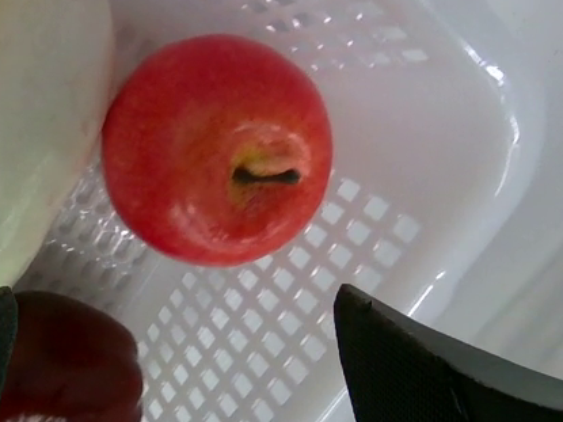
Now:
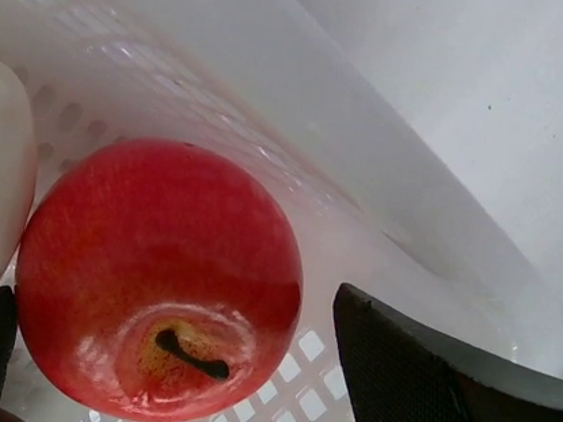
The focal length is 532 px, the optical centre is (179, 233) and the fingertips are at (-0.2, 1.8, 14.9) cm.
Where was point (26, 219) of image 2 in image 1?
[113, 98]
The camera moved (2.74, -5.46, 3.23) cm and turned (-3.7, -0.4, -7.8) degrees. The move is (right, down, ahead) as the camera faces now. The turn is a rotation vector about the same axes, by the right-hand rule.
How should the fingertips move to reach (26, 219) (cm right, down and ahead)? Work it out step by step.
Same point in image 1: (113, 98)
Lens distortion: small
Corrected for the turn = (113, 98) rotated by (3.7, 0.4, 7.8) degrees = (137, 53)
Disparity in y = 53 - 219 = -166 px
Pixels from centre = 53 - 233 = -180 px
Depth = (focal length * move down - pixels from centre * move ahead) / disparity = (532 * (-5.46) - (-180) * 3.23) / (-166) = (-2904.72 - (-581.4)) / (-166) = -2323.32 / (-166) = 14.0 cm
Right of the camera = (x - centre x) * depth / focal length = (26 - 179) * 14.0 / 532 = -4.0 cm
Down from the camera = (y - centre y) * depth / focal length = (219 - 233) * 14.0 / 532 = -0.4 cm
From the fingertips = (right, down, depth) - fingertips = (-4.0, -0.4, 14.0) - (-0.2, 1.8, 14.9) = (-3.8, -2.2, -0.9) cm
Between the fingers? no
